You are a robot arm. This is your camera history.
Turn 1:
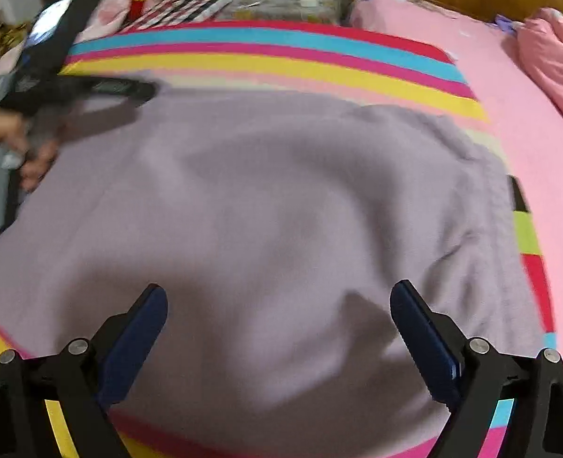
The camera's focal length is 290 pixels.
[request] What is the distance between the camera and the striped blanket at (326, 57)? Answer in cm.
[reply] about 30.6 centimeters
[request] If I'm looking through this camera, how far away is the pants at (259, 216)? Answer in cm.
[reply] about 17.5 centimeters
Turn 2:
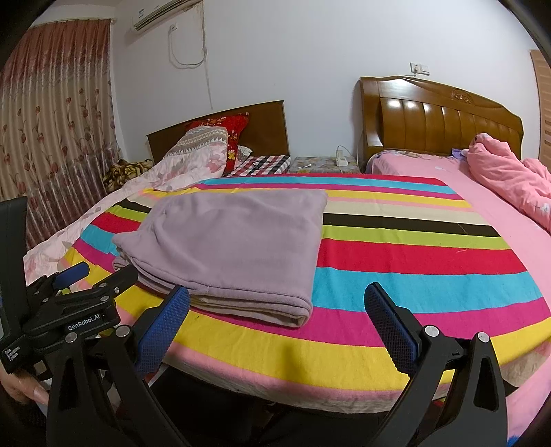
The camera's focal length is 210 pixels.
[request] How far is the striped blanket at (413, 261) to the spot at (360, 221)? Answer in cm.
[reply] about 13.1 centimeters
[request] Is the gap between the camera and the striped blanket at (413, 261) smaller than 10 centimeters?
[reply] no
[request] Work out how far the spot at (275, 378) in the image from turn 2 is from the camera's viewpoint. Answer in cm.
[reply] about 15.3 centimeters
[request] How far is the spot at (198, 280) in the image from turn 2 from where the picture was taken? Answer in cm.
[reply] about 21.2 centimeters
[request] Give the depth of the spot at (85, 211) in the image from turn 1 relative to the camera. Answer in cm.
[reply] about 18.2 centimeters
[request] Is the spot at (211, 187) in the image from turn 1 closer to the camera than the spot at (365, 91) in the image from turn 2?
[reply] yes
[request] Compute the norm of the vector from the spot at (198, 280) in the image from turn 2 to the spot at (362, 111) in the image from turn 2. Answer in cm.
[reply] about 169.3 centimeters
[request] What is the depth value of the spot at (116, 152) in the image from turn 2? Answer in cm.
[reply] about 185.1 centimeters
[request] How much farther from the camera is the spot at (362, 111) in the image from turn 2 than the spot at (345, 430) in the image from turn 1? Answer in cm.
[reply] 127.9 centimeters
